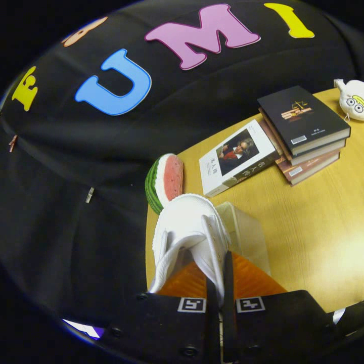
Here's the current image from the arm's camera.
<question>The watermelon-slice toy at (x=165, y=182) or the wooden table at (x=323, y=221), farther from camera?</question>
<answer>the watermelon-slice toy</answer>
<question>Quick one: the white book at (x=237, y=158) or the spot at (x=285, y=258), which is farther out from the camera?</question>
<answer>the white book at (x=237, y=158)</answer>
<question>Is the spot at (x=125, y=161) less than 40cm away from where the picture was taken? (yes/no)</question>
<answer>no</answer>
<question>Depth of the spot at (x=257, y=178) from the viewer, in centimeters?</question>
<answer>44.1cm</answer>
<question>Measure the straight-line distance from the white book at (x=237, y=158) to the wooden table at (x=323, y=221). (Unit: centimeters)</question>
<answer>30.3cm</answer>
<question>camera to the spot at (x=105, y=177) distance pls
(Unit: centimeters)</question>
<answer>96.8cm</answer>
